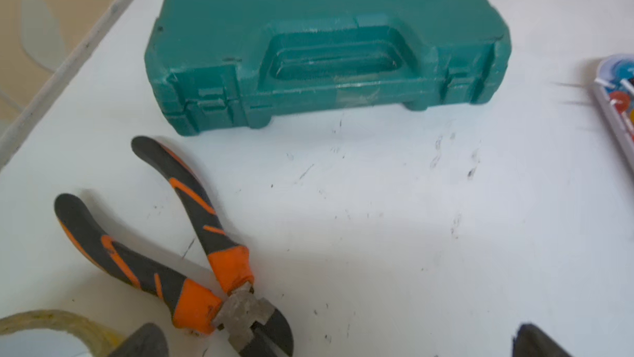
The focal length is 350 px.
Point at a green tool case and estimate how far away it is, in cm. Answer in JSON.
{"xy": [319, 18], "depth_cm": 24.0}
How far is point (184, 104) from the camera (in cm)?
22.5
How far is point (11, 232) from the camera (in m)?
0.210
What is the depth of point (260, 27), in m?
0.232
